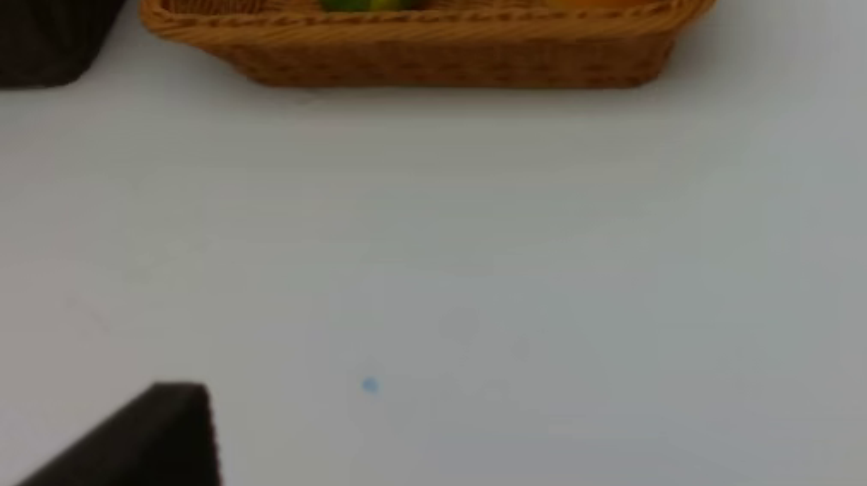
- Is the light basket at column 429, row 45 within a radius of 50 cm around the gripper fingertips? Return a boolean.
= true
